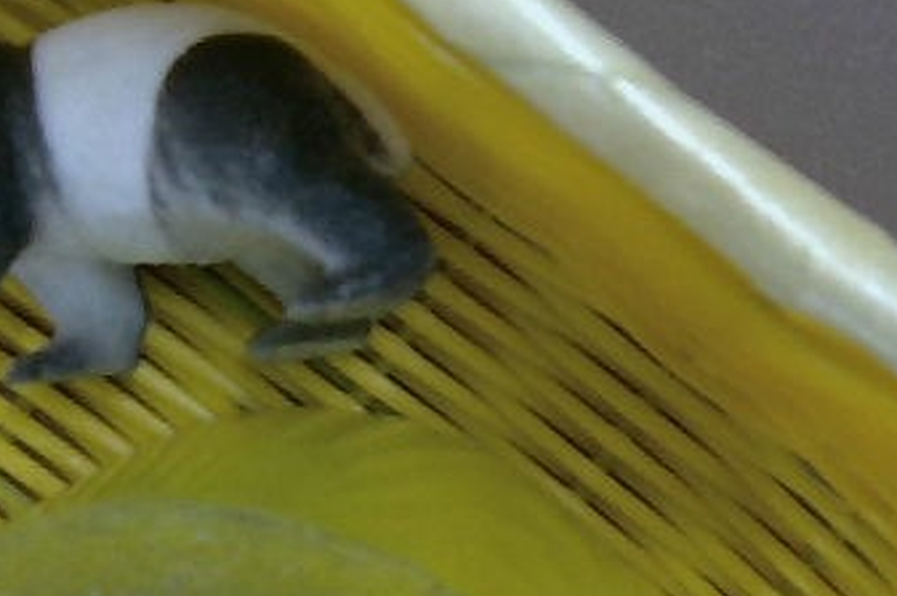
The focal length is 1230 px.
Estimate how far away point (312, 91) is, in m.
0.144
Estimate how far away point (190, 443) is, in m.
0.166
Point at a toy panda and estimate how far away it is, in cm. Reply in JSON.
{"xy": [150, 134], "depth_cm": 14.3}
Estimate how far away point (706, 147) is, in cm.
10.5
